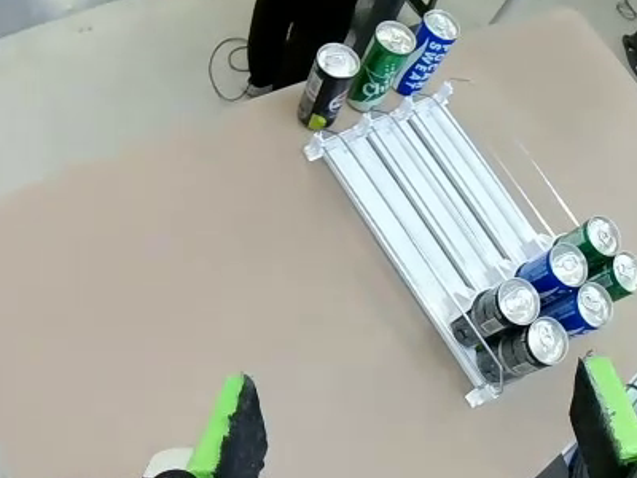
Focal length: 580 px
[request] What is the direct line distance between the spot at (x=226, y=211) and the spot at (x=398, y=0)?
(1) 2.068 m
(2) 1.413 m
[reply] 2
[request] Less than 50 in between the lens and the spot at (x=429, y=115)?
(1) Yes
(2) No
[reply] 1
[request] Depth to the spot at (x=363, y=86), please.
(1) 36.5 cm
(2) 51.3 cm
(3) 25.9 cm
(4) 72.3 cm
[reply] 4
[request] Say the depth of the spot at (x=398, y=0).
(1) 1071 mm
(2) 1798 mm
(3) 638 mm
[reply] 2
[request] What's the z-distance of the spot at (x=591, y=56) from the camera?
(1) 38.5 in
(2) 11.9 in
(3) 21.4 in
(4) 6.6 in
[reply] 1
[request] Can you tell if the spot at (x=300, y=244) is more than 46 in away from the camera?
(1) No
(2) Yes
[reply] 1
